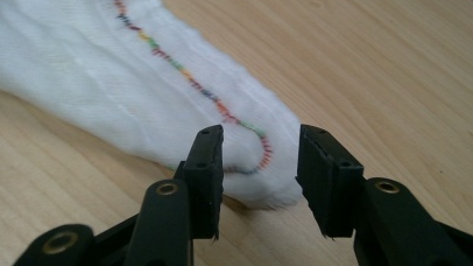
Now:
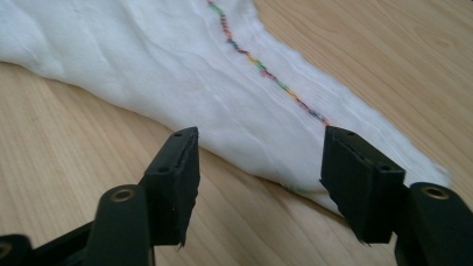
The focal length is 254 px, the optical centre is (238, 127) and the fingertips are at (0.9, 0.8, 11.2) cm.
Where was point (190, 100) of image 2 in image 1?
[53, 73]
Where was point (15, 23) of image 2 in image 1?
out of view
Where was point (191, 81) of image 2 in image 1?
[57, 52]
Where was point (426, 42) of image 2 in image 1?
[301, 3]
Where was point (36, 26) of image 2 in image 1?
out of view
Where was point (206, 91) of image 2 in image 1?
[77, 64]
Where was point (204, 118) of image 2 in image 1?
[71, 93]
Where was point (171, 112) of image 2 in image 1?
[26, 84]
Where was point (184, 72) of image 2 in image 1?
[48, 42]
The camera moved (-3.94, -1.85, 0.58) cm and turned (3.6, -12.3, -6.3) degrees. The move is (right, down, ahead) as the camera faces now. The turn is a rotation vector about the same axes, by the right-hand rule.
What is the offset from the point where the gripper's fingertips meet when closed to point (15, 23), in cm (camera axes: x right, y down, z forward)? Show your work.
In image 1: out of view, so can't triangulate
Depth by eye ~ 15.4 cm
Right of the camera ~ -13.7 cm
Down from the camera ~ -6.4 cm
Offset = (right, down, depth) - fingertips = (-13.7, -6.4, 15.4) - (0.9, 0.8, 11.2) = (-14.6, -7.2, 4.2) cm
If I closed now, would that point be between the fingertips? no
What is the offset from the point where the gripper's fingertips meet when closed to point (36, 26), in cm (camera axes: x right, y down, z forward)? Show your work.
In image 1: out of view, so can't triangulate
Depth by eye ~ 15.5 cm
Right of the camera ~ -12.5 cm
Down from the camera ~ -6.3 cm
Offset = (right, down, depth) - fingertips = (-12.5, -6.3, 15.5) - (0.9, 0.8, 11.2) = (-13.4, -7.1, 4.3) cm
If I closed now, would that point be between the fingertips? no
